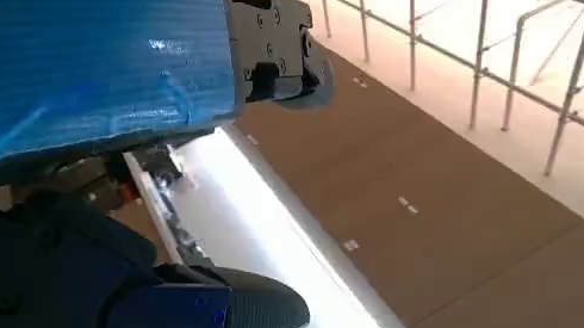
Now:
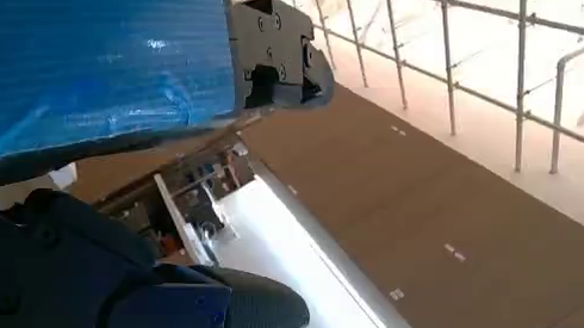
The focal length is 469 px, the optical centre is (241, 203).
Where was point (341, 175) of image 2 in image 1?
[301, 127]
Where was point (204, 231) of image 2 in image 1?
[161, 181]
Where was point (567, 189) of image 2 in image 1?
[517, 146]
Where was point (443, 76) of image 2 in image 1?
[407, 29]
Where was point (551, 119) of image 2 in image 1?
[506, 77]
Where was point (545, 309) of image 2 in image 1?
[488, 260]
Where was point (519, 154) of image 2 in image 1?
[474, 111]
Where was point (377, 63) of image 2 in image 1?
[341, 12]
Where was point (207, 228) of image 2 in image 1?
[165, 177]
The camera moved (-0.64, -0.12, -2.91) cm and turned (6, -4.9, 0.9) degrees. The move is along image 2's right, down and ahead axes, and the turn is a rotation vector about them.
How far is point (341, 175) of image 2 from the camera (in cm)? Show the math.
In image 1: (301, 127)
Lens distortion: small
With the camera's turn undone = (301, 127) rotated by (-6, 4.9, -0.9) degrees = (341, 175)
Parallax in x = 341 − 341 = 0 px, too small to triangulate
Depth by eye ≈ 295.2 cm
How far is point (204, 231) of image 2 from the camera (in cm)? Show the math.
In image 1: (161, 181)
Lens distortion: small
With the camera's turn undone = (161, 181) rotated by (-6, 4.9, -0.9) degrees = (202, 231)
Parallax in x = 202 − 204 = -2 px, too small to triangulate
Depth by eye ≈ 318.5 cm
